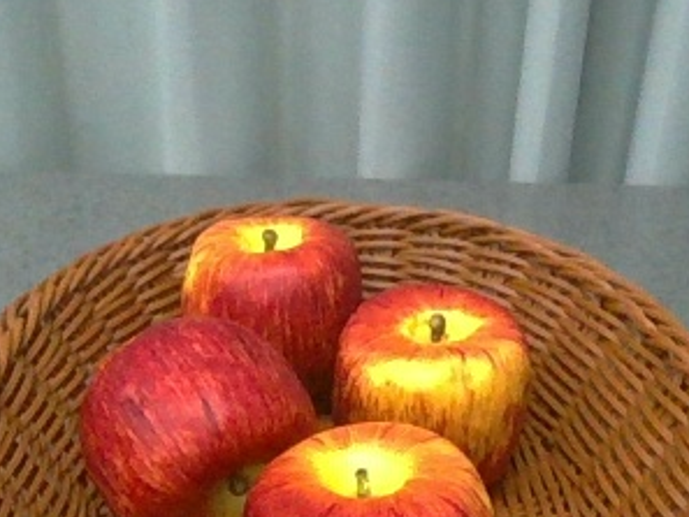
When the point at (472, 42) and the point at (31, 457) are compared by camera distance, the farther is the point at (472, 42).
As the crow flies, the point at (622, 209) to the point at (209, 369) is 409 mm.
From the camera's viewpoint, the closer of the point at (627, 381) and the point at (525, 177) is the point at (627, 381).
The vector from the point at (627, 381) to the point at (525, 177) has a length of 350 mm.
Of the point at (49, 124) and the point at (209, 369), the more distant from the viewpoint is the point at (49, 124).
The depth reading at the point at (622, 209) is 607 mm.
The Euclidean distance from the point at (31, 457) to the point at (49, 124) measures 413 mm.
